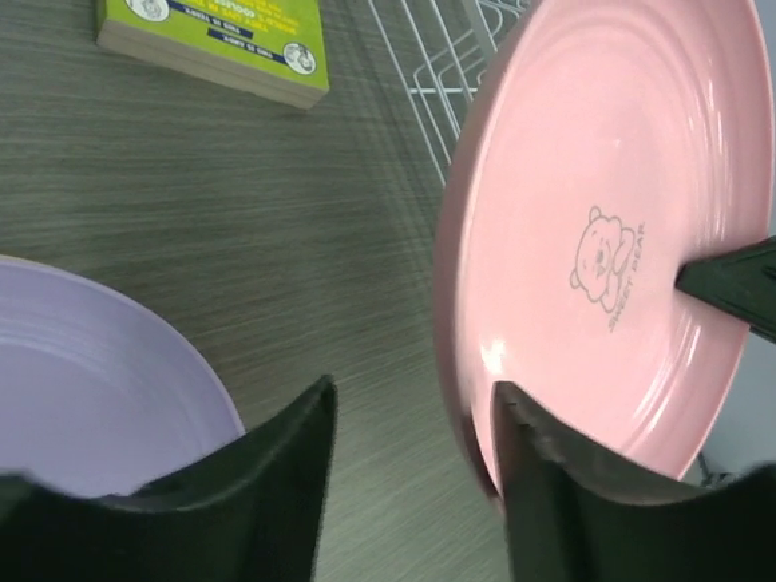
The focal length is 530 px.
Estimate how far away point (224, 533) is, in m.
0.061
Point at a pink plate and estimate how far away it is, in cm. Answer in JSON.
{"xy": [613, 161], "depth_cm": 18.5}
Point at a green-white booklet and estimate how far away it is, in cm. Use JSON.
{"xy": [260, 47], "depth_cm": 32.1}
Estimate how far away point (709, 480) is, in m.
0.739
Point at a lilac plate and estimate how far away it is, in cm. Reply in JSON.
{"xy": [111, 402], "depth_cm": 23.2}
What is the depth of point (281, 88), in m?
0.338
